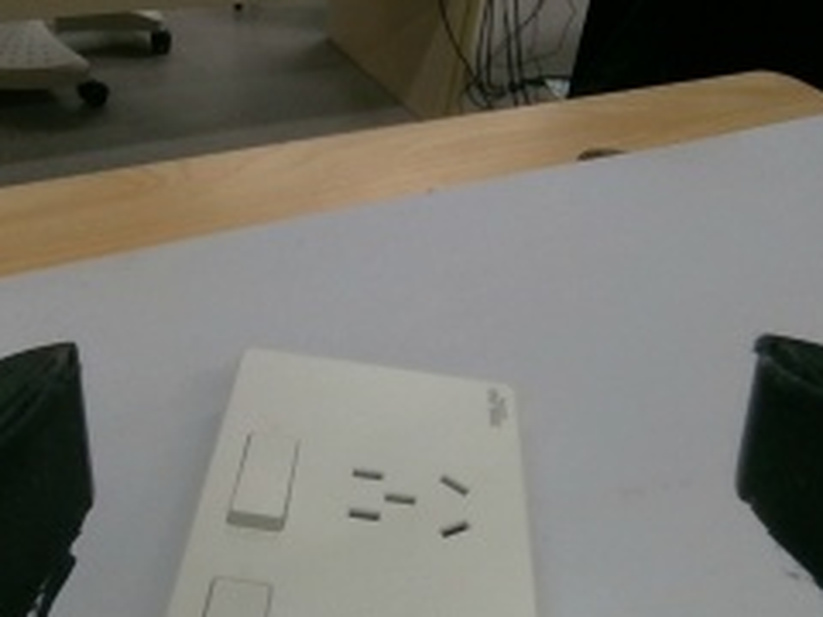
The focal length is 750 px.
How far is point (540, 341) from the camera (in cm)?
28.3
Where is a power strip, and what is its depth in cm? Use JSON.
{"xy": [354, 611], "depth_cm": 17.0}
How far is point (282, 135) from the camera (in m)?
1.62
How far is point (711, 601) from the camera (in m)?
0.21
